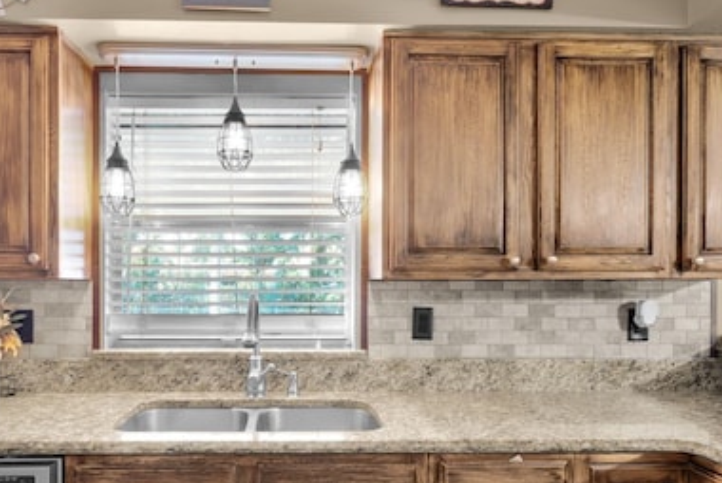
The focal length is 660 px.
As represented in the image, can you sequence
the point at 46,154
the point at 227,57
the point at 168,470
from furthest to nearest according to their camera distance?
the point at 227,57, the point at 46,154, the point at 168,470

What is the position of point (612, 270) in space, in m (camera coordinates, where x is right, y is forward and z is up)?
(0.82, 2.28, -0.10)

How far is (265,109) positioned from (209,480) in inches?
58.8

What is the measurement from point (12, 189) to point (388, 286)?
53.3 inches

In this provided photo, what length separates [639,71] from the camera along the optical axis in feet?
7.66

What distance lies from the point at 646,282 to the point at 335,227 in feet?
3.95

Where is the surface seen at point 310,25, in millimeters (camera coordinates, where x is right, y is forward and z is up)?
(-170, 2203, 695)

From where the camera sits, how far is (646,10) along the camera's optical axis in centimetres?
234

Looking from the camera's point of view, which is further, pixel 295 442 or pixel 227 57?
pixel 227 57

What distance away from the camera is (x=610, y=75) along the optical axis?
232 centimetres

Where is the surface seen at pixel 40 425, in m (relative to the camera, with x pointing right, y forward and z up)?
(-0.93, 1.82, -0.53)

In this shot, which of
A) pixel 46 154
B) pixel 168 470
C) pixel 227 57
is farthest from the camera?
pixel 227 57

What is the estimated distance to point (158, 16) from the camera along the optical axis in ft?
7.02

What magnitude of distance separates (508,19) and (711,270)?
1.07m

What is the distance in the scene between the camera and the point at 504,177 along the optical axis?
2.25 metres

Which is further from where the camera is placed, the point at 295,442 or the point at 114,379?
the point at 114,379

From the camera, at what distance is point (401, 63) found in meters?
2.24

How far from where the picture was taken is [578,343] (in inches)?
102

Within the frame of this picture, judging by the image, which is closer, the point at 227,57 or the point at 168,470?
the point at 168,470

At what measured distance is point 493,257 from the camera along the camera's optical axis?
2238 mm

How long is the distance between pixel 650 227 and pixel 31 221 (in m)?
2.03

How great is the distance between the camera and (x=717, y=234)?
234 cm

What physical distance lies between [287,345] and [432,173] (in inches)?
35.0
